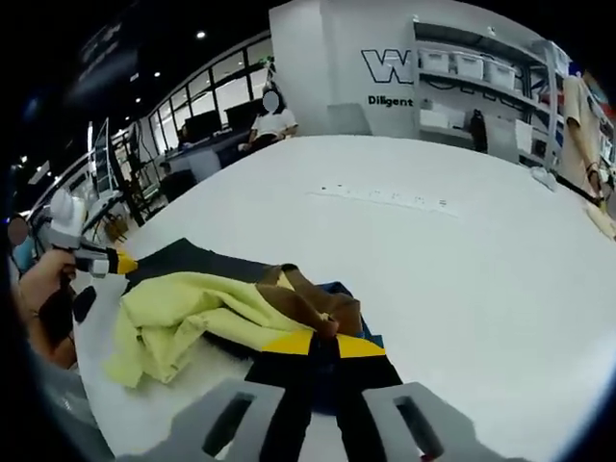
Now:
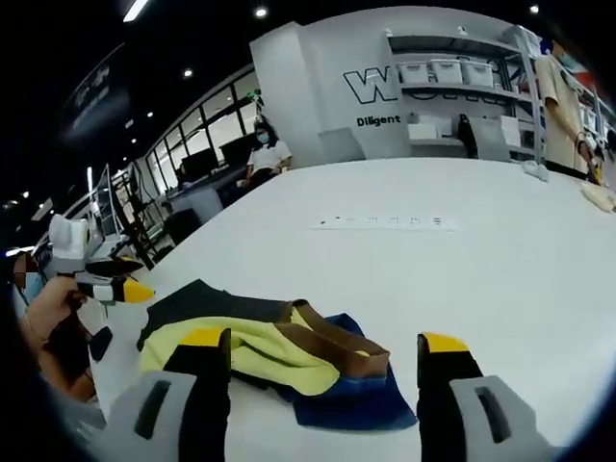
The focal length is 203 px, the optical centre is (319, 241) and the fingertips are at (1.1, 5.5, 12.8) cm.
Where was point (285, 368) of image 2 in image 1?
[262, 332]
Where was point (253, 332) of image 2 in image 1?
[233, 292]
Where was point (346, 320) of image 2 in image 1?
[339, 288]
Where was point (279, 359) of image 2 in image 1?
[257, 323]
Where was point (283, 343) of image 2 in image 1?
[262, 305]
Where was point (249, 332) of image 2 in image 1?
[230, 292]
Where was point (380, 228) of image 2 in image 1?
[382, 202]
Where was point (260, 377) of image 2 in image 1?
[234, 342]
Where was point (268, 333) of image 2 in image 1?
[247, 294]
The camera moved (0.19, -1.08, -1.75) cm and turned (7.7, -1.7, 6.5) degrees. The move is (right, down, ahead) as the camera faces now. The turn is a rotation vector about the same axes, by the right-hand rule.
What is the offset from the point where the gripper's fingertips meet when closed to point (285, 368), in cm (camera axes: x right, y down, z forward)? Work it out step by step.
Match in image 1: (262, 332)
Lens distortion: too large to triangulate
Depth by eye: about 14.6 cm
Right of the camera: about -2.9 cm
Down from the camera: about 10.7 cm
Offset = (right, down, depth) - fingertips = (-2.9, 10.7, 14.6) - (1.1, 5.5, 12.8) = (-4.0, 5.2, 1.8) cm
If I closed now, would that point be between the fingertips? no
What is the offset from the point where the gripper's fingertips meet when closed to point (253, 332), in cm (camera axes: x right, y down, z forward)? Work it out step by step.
Match in image 1: (233, 292)
Lens distortion: too large to triangulate
Depth by eye: about 17.3 cm
Right of the camera: about -6.3 cm
Down from the camera: about 8.7 cm
Offset = (right, down, depth) - fingertips = (-6.3, 8.7, 17.3) - (1.1, 5.5, 12.8) = (-7.4, 3.2, 4.5) cm
If I closed now, would that point be between the fingertips? no
